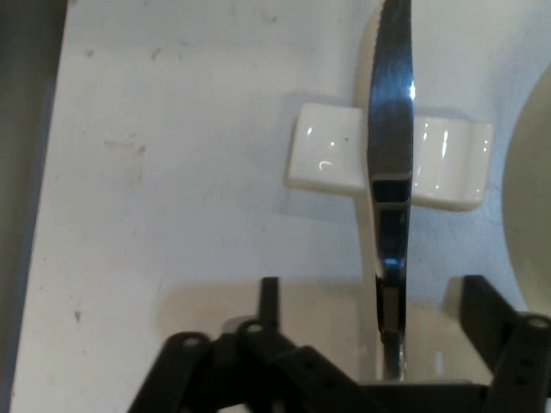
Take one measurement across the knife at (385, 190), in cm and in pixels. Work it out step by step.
Actual size ≈ 1.4 cm
Edges: (370, 190), (411, 190)
Size in the image = 411 - 370 = 41 px
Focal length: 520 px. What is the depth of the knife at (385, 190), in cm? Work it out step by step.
Depth = focal length * actual size / size in the image = 520 * 1.4 / 41 = 17.8 cm
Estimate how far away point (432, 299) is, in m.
0.20
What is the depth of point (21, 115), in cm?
49.2
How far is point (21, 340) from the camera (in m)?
0.23
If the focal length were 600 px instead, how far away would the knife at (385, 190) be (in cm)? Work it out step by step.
Depth = focal length * actual size / size in the image = 600 * 1.4 / 41 = 20.5 cm
